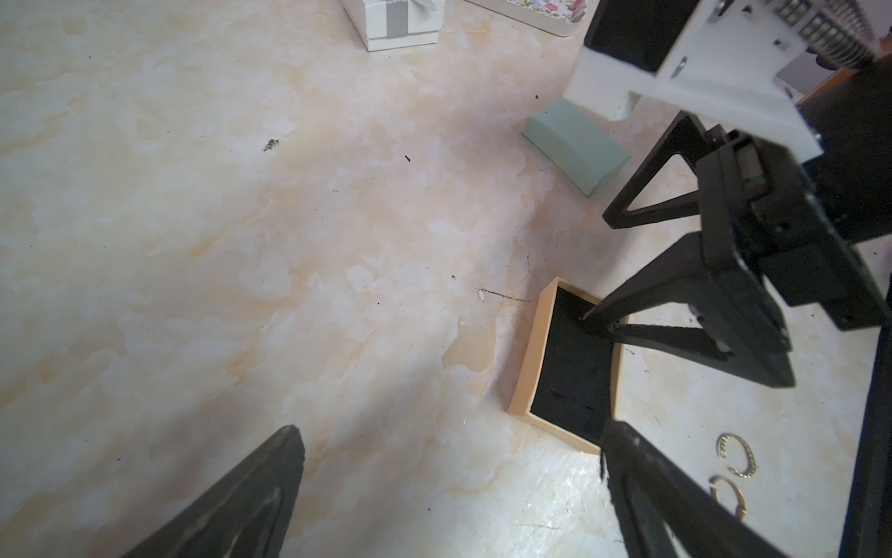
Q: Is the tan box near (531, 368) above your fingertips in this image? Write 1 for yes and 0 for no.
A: 1.
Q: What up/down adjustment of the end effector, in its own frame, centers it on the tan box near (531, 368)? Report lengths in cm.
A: Down: 3.8 cm.
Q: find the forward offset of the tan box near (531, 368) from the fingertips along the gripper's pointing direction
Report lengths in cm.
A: 6.9 cm.
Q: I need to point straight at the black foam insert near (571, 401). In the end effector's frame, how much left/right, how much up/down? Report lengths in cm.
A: Right: 6.3 cm / down: 4.3 cm.
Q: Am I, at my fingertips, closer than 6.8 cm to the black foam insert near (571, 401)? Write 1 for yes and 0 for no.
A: 0
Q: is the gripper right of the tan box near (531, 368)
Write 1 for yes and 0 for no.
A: 0
